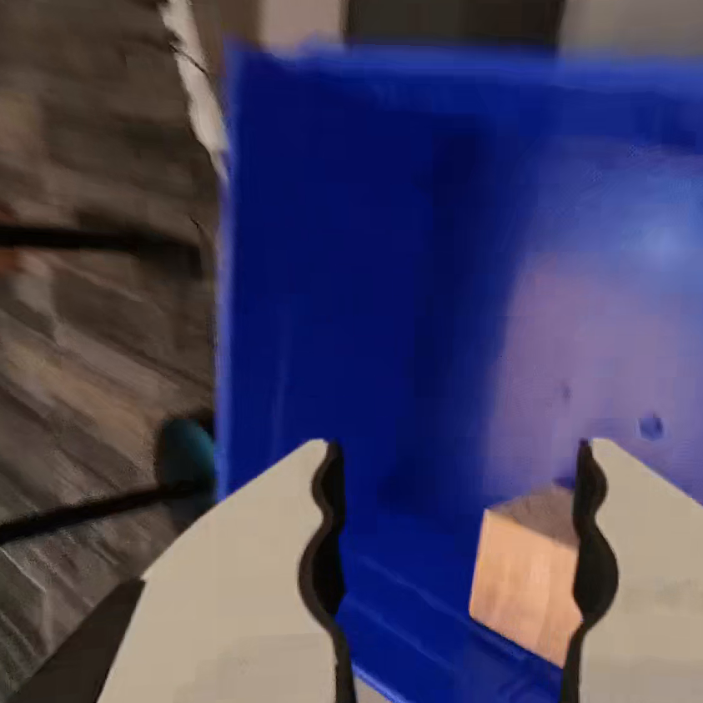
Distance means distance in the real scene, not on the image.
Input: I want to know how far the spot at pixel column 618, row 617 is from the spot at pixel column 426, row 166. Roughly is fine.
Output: roughly 27 cm
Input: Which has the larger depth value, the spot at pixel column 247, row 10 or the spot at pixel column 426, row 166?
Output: the spot at pixel column 247, row 10
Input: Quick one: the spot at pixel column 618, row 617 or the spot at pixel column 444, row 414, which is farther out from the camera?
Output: the spot at pixel column 444, row 414
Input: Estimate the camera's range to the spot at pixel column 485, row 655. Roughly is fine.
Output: roughly 25 cm
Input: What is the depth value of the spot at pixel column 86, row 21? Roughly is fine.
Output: roughly 202 cm
